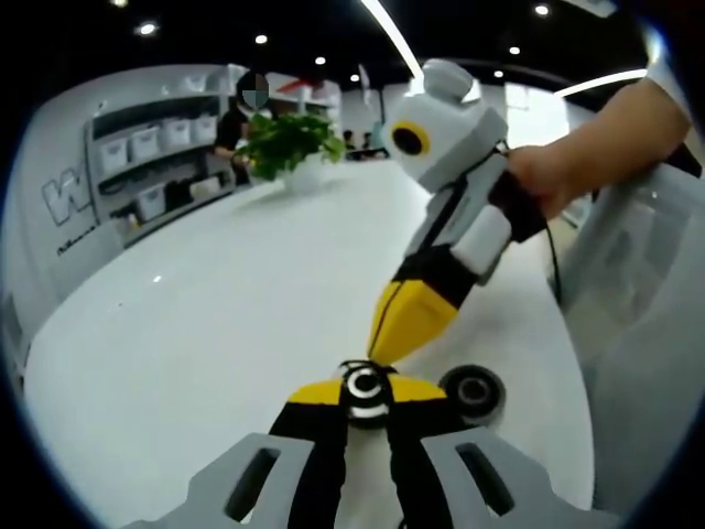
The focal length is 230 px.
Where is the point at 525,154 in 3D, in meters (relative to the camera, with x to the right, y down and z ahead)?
(0.109, -0.077, 0.112)

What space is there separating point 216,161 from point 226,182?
309 millimetres

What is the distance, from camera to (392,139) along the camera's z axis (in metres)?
0.139

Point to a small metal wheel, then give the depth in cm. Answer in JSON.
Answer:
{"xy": [366, 381], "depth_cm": 12.2}

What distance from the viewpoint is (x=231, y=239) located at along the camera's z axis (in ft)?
1.377

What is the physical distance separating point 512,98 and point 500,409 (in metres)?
5.488

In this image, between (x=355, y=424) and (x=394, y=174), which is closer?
(x=355, y=424)

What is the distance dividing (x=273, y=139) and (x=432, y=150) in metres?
0.634

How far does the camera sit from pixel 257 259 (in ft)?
1.057

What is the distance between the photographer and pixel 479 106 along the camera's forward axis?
0.332 feet

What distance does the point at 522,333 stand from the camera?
0.156 m

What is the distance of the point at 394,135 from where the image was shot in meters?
0.135

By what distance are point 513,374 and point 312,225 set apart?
0.394 metres

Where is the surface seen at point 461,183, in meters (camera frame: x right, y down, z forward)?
(0.067, -0.058, 0.138)

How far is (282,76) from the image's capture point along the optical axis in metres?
2.682

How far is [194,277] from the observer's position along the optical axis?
0.971 feet

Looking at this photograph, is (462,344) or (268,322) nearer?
(462,344)

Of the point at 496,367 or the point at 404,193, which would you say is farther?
the point at 404,193
